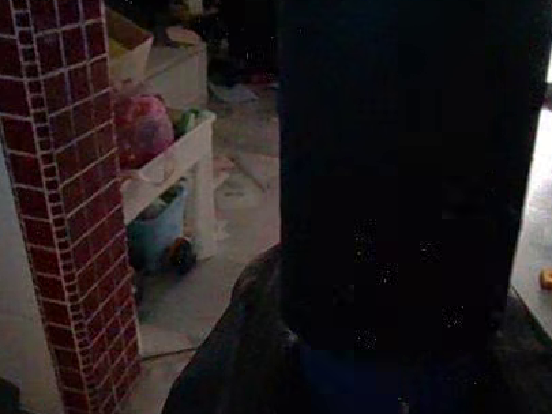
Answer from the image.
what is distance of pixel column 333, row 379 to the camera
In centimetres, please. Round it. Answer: About 6 centimetres.
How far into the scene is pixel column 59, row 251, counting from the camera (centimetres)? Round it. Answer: About 80 centimetres.
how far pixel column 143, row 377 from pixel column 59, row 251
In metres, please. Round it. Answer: About 0.42 metres.
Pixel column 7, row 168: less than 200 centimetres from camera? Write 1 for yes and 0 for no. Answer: 1
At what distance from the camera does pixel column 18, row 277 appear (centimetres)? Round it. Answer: About 86 centimetres.
